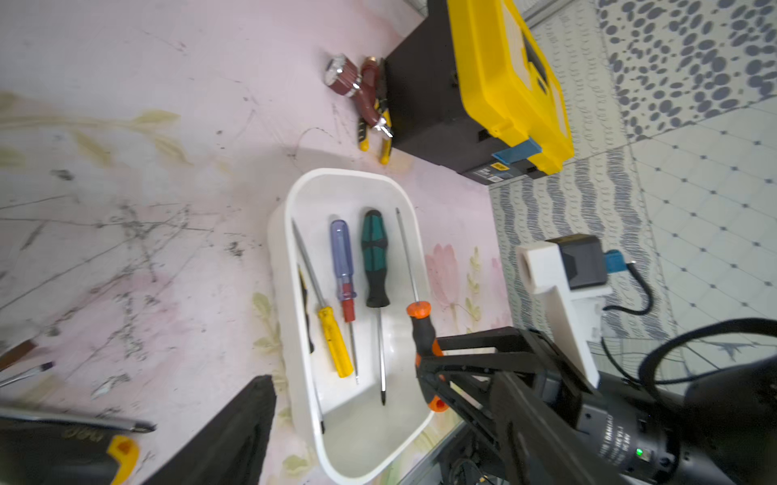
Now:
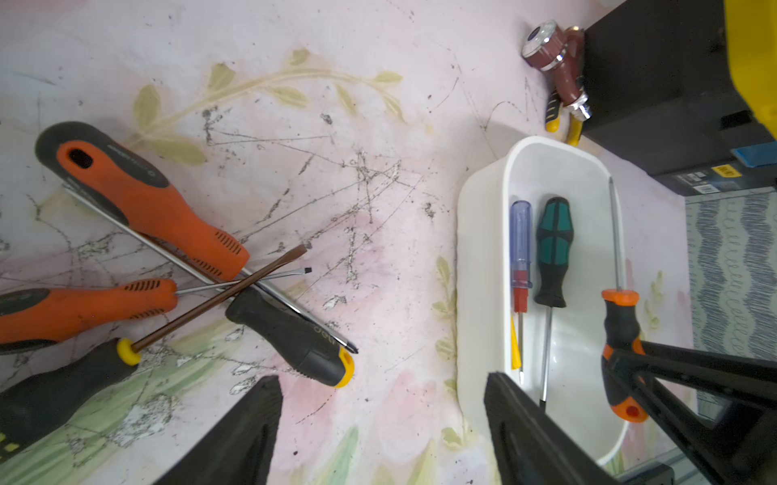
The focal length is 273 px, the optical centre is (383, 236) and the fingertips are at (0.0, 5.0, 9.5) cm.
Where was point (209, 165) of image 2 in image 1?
out of view
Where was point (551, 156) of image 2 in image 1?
[347, 180]
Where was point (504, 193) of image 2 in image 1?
[286, 229]
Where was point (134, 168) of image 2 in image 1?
out of view
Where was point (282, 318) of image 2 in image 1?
[7, 439]
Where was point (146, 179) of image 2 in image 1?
out of view
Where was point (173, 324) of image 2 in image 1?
out of view
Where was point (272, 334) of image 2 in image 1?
out of view
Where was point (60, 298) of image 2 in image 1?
out of view
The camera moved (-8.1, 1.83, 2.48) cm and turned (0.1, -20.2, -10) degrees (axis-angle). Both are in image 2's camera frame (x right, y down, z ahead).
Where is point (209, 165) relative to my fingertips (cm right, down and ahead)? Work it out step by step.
Match in image 1: out of view, so can't triangulate
Depth ≈ 17.3 cm
Right of the camera ≈ -11.0 cm
Down from the camera ≈ -4.2 cm
Offset = (right, down, depth) − fingertips = (-11.0, -4.2, 17.3) − (0.0, 5.0, 9.5) = (-11.0, -9.2, 7.8) cm
Between the fingers? no
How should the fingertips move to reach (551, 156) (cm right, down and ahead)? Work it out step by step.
Match in image 1: (347, 180)
Lens distortion: small
With the camera's turn undone = (347, 180) rotated by (-0.1, 20.2, 10) degrees = (455, 182)
Shift in x = 455 − 551 = -96 px
Pixels from centre = 455 − 383 = 72 px
Depth = (focal length × move right − pixels from centre × move ahead) / shift = (273 × (-8.1) − 72 × 2.48) / (-96) = (-2211.3 − 178.56) / (-96) = -2389.86 / (-96) = 24.9 cm
Right of the camera ≈ 15.4 cm
Down from the camera ≈ -6.9 cm
Offset = (right, down, depth) − fingertips = (15.4, -6.9, 24.9) − (0.0, 5.0, 9.5) = (15.4, -11.9, 15.4) cm
Between the fingers? no
